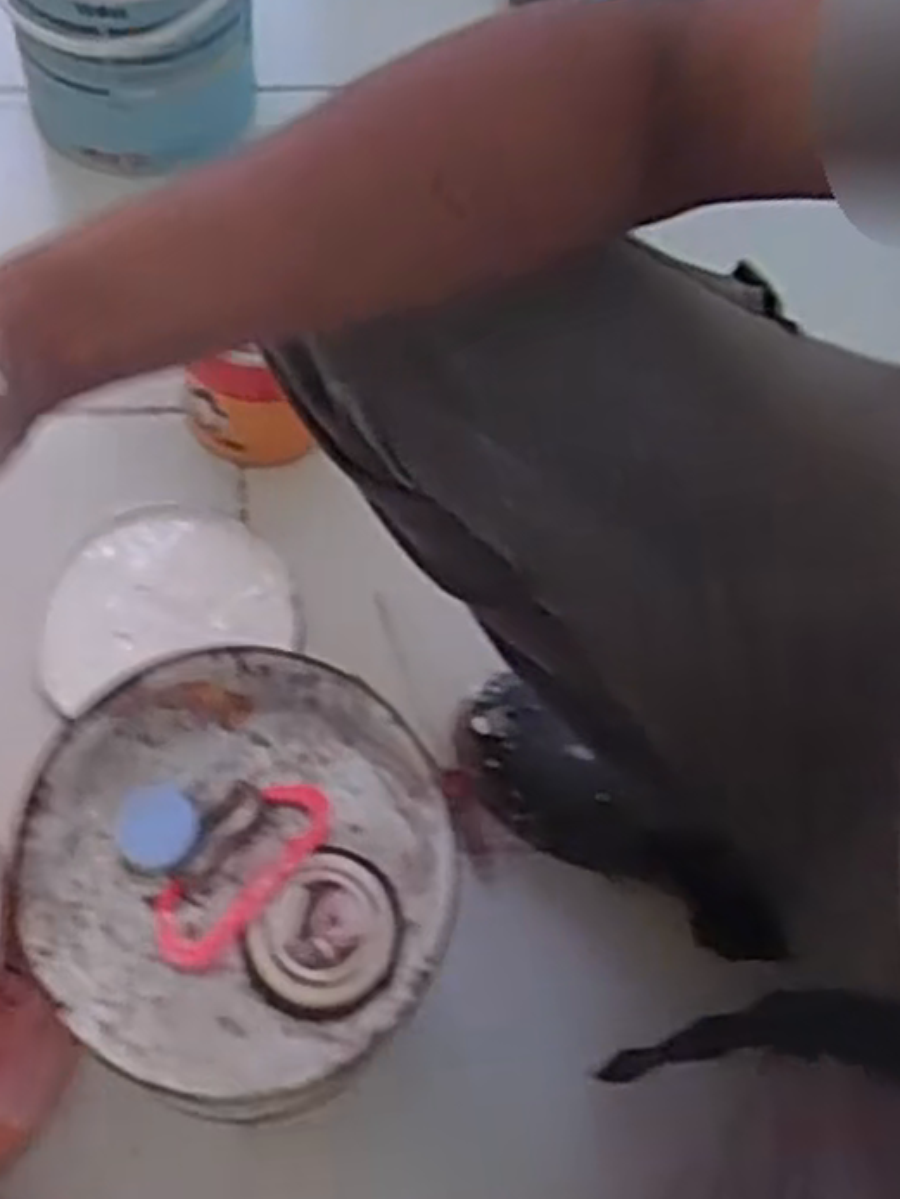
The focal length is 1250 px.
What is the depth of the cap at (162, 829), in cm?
50.3
